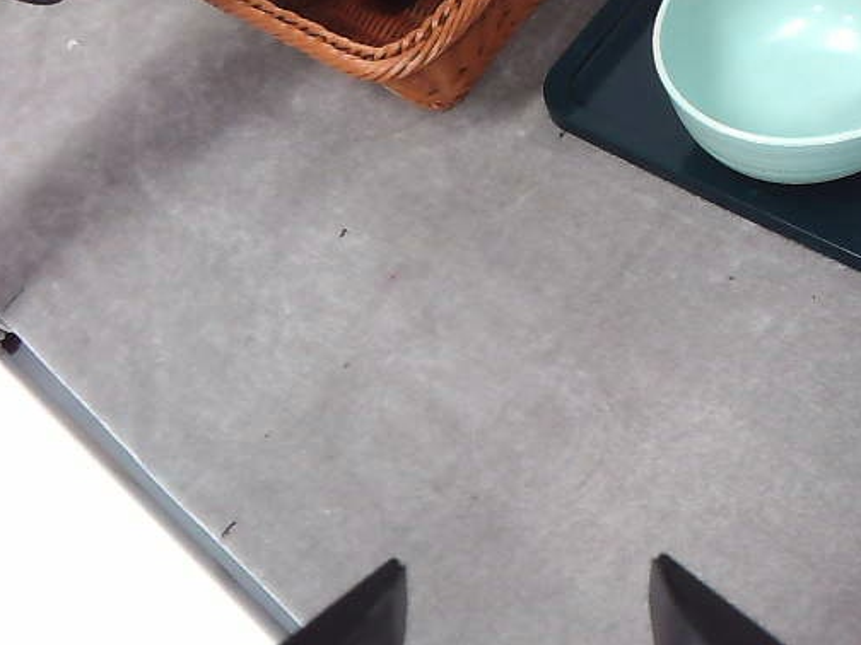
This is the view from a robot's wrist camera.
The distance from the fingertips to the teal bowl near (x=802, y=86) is 0.309 metres.
